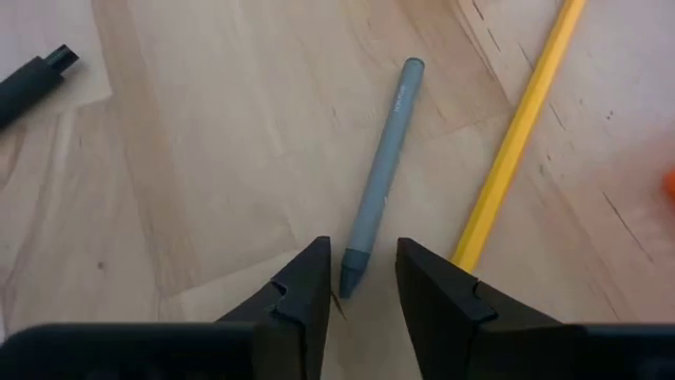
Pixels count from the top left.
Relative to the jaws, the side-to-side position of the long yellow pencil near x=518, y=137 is 5.4 cm to the right.
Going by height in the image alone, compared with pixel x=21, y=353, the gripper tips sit higher.
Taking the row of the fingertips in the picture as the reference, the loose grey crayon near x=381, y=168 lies above it.
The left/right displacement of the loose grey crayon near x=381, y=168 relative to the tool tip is 0.5 cm to the right.
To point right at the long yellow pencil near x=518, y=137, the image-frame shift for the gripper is up.
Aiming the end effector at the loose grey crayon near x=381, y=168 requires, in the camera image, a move up.
